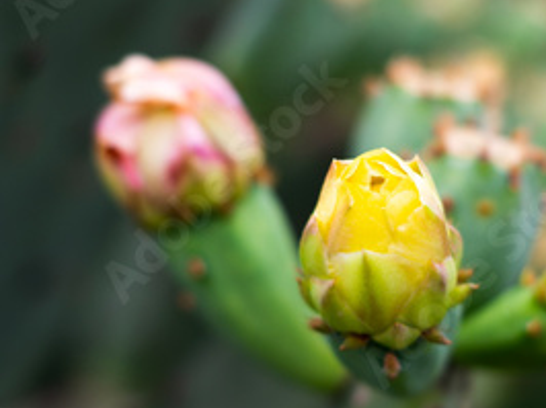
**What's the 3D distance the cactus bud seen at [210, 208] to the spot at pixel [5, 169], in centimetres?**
11.2 centimeters

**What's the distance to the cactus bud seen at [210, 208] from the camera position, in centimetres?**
45.3 centimeters

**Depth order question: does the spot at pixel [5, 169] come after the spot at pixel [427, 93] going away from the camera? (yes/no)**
yes

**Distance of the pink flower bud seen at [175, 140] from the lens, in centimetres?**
44.2 centimeters

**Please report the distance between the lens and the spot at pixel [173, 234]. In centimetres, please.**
45.7 centimeters

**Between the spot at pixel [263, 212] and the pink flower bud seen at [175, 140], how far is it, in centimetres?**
3.2 centimeters

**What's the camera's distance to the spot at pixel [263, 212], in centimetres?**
46.3 centimeters

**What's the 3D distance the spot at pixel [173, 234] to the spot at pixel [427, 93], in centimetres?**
7.1 centimeters

